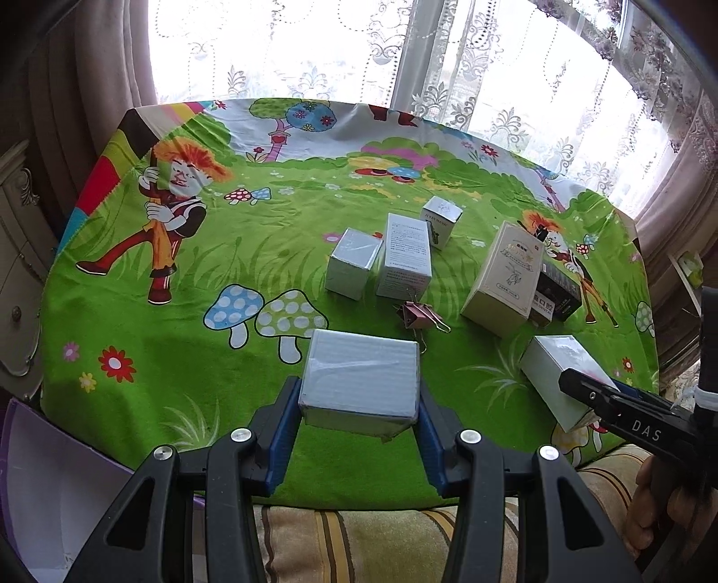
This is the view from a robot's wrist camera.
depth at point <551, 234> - 40.2 cm
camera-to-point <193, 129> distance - 31.0 cm
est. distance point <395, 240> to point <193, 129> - 37.0 cm
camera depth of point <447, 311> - 25.1 cm
